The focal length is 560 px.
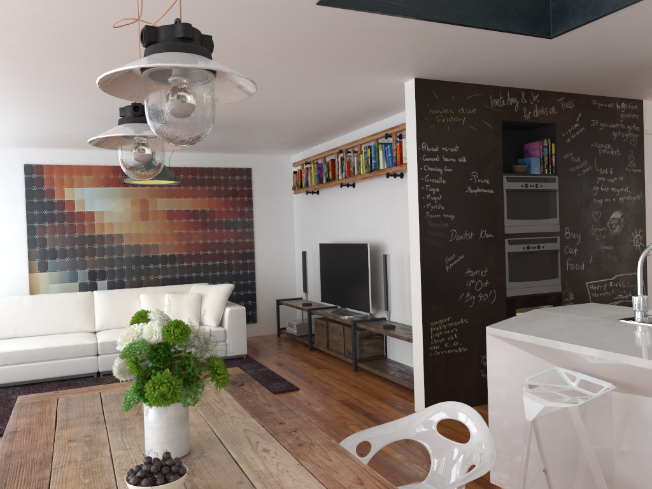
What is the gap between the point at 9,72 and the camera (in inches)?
145

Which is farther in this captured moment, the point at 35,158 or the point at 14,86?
the point at 35,158

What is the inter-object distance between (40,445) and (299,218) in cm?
614

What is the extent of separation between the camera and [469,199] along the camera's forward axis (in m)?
4.36

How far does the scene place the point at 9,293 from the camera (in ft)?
21.6

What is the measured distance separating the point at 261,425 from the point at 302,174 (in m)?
5.50

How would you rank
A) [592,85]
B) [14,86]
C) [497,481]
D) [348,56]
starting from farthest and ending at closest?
[592,85] → [14,86] → [348,56] → [497,481]

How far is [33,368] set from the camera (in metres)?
5.41

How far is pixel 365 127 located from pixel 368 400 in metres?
2.87

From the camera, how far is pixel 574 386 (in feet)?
7.81

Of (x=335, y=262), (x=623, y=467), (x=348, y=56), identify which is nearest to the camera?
(x=623, y=467)

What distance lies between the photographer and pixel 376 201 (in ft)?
19.2

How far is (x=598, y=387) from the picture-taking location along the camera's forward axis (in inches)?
95.8

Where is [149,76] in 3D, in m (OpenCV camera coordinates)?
(-0.40, -0.38, 1.29)

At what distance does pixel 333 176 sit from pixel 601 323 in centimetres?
400

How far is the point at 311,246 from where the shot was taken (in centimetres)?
748

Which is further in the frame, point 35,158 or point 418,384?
point 35,158

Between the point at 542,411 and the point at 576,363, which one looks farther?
the point at 576,363

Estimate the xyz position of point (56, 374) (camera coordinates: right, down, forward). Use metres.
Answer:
(-2.62, 1.27, 5.49)

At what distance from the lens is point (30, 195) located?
667 centimetres

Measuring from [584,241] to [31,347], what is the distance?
519 centimetres

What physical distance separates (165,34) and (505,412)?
7.90ft

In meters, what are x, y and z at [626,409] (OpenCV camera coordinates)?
(1.23, 0.68, 2.31)
